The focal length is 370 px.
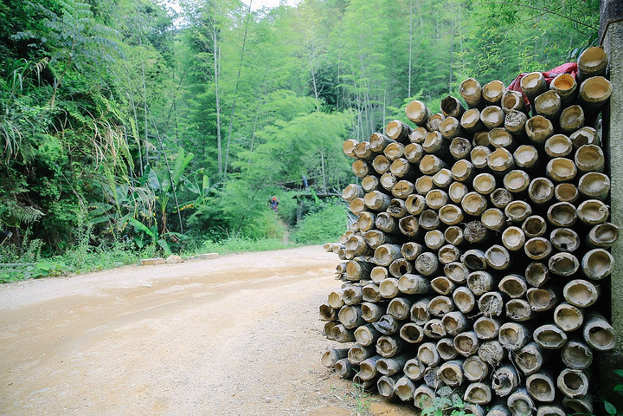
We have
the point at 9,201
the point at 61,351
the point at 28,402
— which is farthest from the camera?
the point at 9,201

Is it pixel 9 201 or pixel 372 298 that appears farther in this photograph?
pixel 9 201

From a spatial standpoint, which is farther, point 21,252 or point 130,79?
point 130,79

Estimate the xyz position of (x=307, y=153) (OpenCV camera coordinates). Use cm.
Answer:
(-12, -171, 1170)

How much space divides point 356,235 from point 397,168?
2.16 ft

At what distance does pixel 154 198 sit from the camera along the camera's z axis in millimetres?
9547

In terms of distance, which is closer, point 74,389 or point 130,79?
point 74,389

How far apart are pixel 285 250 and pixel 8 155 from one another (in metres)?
6.62

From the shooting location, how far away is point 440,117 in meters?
2.80

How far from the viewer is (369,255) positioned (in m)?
3.10

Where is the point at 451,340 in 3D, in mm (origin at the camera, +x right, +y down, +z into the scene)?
(937, 885, 2482)

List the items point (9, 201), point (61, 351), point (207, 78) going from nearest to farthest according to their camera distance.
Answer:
point (61, 351) < point (9, 201) < point (207, 78)

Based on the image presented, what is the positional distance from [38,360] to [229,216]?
26.9ft

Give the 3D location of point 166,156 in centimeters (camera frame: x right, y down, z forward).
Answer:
(-445, -158, 1138)

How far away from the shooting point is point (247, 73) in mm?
11586

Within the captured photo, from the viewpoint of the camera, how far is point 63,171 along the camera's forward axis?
7812 mm

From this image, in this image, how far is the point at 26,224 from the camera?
25.0 feet

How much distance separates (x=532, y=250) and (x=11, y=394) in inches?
153

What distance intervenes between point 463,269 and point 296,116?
10.7 m

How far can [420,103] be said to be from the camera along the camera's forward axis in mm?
2836

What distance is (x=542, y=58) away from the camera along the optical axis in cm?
1005

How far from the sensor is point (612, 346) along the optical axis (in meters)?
2.00

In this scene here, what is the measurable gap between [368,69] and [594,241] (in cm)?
1318
